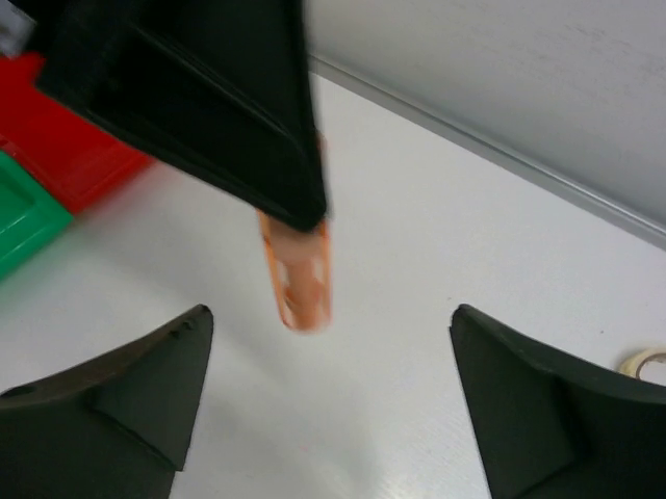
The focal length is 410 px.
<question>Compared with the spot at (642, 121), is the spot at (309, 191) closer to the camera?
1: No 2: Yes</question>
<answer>2: Yes</answer>
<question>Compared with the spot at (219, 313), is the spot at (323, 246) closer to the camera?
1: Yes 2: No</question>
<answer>1: Yes</answer>
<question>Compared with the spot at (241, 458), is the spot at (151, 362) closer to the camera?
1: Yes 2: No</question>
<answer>1: Yes</answer>
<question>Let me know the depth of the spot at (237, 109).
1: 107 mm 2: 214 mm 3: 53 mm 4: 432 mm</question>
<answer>1: 107 mm</answer>
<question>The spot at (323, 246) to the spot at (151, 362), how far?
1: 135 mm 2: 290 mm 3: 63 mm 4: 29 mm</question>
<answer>3: 63 mm</answer>
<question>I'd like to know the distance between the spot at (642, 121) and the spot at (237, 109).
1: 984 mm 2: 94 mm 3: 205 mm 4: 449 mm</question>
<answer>4: 449 mm</answer>
